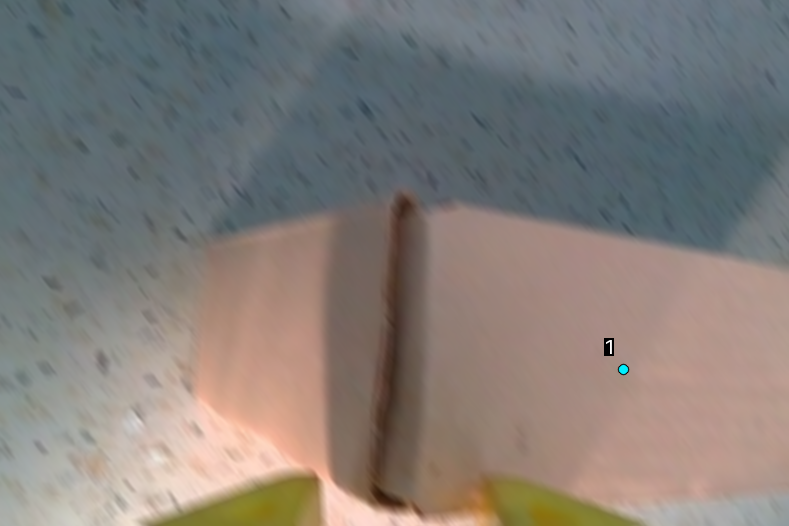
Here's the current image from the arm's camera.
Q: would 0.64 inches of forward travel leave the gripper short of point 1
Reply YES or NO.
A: YES
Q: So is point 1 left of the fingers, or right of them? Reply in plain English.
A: Pretty sure it's right.
